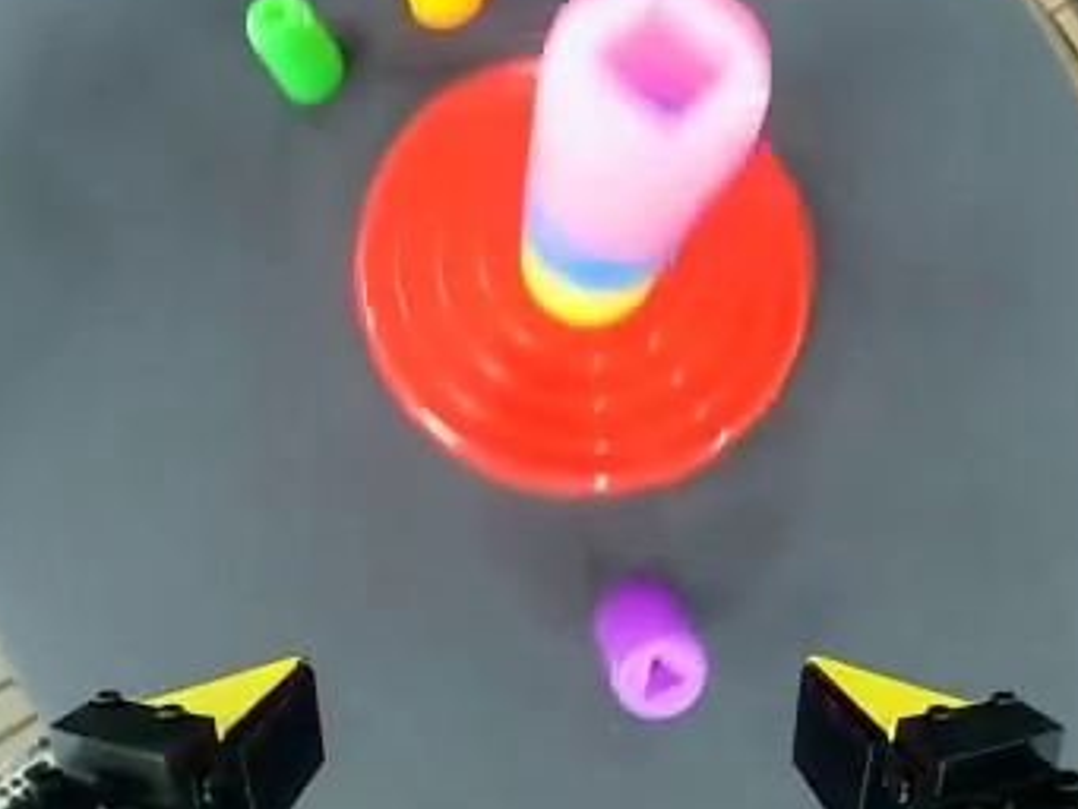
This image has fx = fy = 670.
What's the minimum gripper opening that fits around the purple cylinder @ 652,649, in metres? 0.029 metres
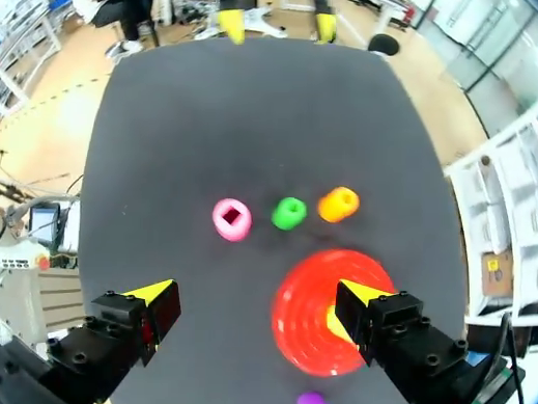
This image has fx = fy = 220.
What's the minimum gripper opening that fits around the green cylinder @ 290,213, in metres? 0.031 metres
